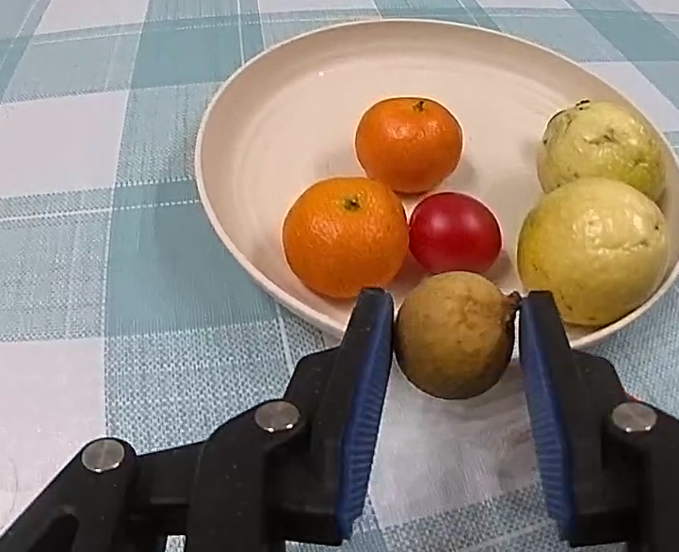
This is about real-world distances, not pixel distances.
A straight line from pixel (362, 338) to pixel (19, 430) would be 0.146 meters long.
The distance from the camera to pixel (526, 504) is 0.168 meters.
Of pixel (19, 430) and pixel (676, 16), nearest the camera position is pixel (19, 430).
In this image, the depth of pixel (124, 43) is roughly 0.331 meters.
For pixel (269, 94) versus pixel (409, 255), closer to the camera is pixel (409, 255).
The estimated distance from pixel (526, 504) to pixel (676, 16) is 0.432 meters.
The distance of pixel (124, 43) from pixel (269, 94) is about 0.134 meters.
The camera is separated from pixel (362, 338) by 0.103 meters.
